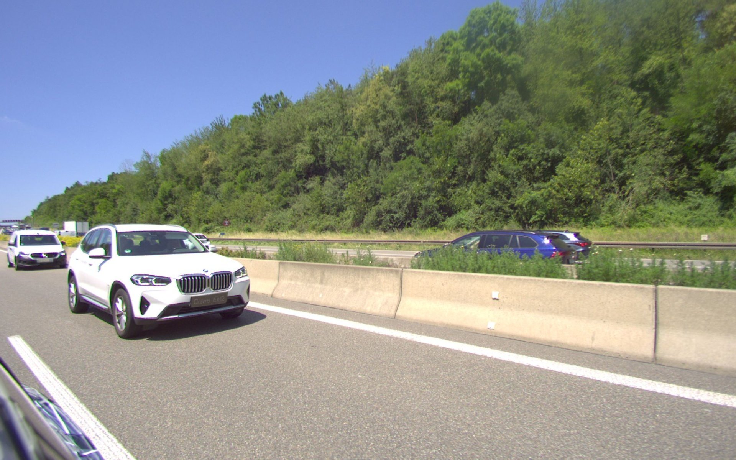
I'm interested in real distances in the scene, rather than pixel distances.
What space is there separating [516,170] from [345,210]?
23.5 meters

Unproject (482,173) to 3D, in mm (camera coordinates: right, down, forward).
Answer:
(11567, -5243, 36966)

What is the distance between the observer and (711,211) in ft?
79.6

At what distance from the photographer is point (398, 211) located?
3925 centimetres

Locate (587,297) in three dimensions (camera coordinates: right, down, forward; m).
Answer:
(2.79, 0.83, 4.73)

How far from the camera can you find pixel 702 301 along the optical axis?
4.03 meters

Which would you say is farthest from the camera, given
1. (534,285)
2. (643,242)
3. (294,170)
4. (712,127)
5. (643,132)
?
(294,170)

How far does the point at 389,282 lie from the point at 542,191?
26.2m

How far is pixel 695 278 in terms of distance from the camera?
481 centimetres

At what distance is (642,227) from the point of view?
1019 inches

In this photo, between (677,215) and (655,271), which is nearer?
(655,271)

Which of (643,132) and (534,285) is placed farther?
(643,132)

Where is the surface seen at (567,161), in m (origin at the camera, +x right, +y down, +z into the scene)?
(16.04, -5.09, 29.91)

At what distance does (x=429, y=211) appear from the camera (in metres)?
36.3

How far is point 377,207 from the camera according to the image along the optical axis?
3971 centimetres

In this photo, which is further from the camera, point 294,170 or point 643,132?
point 294,170

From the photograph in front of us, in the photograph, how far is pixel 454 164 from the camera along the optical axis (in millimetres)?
38603

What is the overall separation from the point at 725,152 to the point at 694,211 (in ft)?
14.7

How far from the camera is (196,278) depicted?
6.96 m

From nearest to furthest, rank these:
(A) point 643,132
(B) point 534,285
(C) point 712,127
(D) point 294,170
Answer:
(B) point 534,285 → (C) point 712,127 → (A) point 643,132 → (D) point 294,170

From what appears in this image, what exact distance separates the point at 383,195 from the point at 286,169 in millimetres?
30806

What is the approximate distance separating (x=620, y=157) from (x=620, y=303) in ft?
101

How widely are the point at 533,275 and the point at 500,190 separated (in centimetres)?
2810
